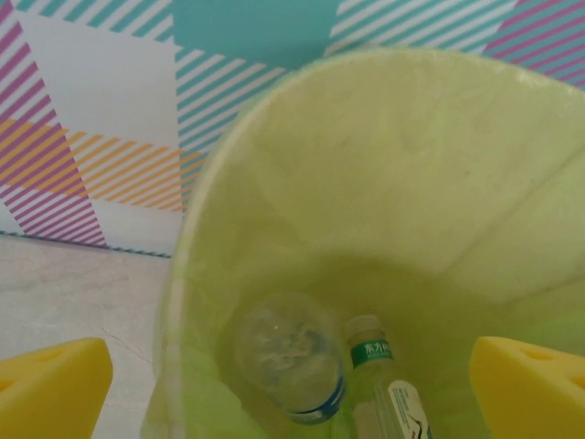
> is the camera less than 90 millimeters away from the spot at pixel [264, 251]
nope
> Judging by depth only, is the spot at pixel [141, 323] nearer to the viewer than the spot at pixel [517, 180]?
nope
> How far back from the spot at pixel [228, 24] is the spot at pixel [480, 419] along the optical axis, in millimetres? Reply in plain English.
The gap is 76 millimeters.
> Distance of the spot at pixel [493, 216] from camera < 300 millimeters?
yep
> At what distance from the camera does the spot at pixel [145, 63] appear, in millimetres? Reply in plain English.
Depth: 220 millimeters.
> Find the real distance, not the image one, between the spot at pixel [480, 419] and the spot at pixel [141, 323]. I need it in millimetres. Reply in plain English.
Around 313 millimeters, point to point.
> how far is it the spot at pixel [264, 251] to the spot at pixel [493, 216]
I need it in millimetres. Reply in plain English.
Around 149 millimeters, point to point.
